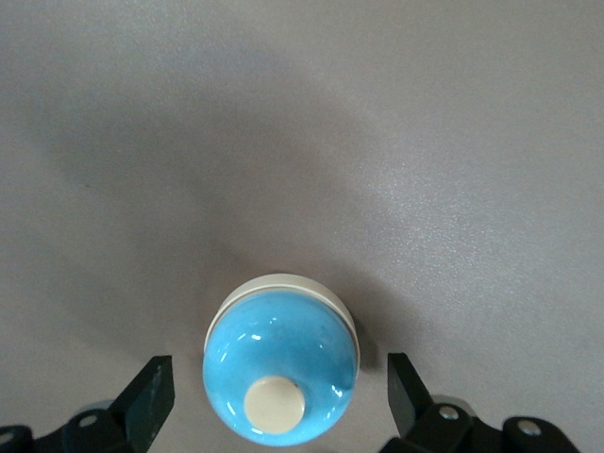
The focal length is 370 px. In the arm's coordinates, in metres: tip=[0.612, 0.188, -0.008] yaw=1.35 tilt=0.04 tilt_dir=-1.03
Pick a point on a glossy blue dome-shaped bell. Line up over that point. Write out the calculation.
Glossy blue dome-shaped bell: pixel (281, 356)
Going straight down, the gripper lands at: (280, 360)
Offset right in the picture: about 0.004 m
Offset up in the picture: about 0.022 m
Picture right, in the arm's axes = (cos(yaw), sin(yaw)) = (cos(1.35), sin(1.35)) = (0.219, 0.976)
Picture up, in the arm's axes = (-sin(yaw), cos(yaw)) = (-0.976, 0.219)
Move = offset right * picture right + offset up * picture up = 0.004 * (0.219, 0.976) + 0.022 * (-0.976, 0.219) = (-0.021, 0.009) m
Target = tip + move = (0.612, 0.188) + (-0.021, 0.009) = (0.591, 0.197) m
Distance to move = sqrt((-0.021)^2 + 0.009^2) = 0.023 m
Lined up to begin with (within 0.02 m)? 0.023 >= 0.02, so no
